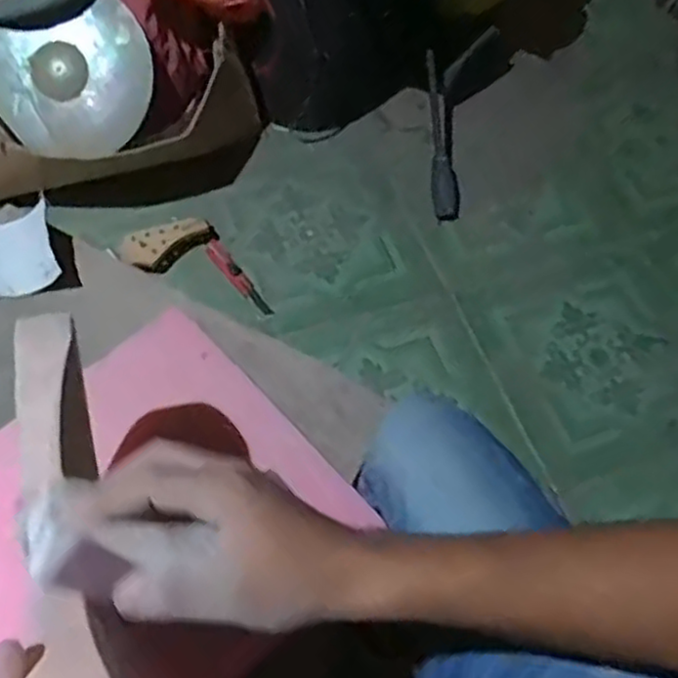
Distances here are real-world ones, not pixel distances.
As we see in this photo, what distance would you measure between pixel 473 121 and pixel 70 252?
2.988 ft

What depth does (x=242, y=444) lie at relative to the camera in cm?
72.5

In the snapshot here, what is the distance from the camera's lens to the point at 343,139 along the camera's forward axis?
1435 millimetres

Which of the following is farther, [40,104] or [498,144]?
[498,144]

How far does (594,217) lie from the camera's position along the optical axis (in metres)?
1.44

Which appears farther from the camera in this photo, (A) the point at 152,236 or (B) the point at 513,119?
(B) the point at 513,119

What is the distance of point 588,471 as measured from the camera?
3.995ft

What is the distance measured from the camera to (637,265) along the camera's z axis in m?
1.41

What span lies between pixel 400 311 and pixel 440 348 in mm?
96

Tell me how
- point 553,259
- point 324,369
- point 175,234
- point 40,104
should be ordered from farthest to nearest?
1. point 553,259
2. point 175,234
3. point 40,104
4. point 324,369

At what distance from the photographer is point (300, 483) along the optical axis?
717 mm

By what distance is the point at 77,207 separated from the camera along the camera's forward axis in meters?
1.25

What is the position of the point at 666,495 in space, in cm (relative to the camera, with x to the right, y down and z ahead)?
(53.1, 25.8, 122.3)

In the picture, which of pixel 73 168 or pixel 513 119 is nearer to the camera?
pixel 73 168

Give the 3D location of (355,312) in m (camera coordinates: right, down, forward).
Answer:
(0.025, -0.046, 1.285)

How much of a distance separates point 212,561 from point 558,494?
95.6cm

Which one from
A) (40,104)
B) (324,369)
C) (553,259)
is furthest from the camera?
(553,259)

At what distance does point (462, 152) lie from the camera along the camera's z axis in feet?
4.74

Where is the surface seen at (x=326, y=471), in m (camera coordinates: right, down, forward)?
(-0.014, 0.134, 0.727)

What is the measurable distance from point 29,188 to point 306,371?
2.195ft

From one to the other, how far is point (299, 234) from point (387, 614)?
1.07 meters

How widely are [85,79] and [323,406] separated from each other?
28.87 inches

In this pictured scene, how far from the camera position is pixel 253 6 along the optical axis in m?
1.27
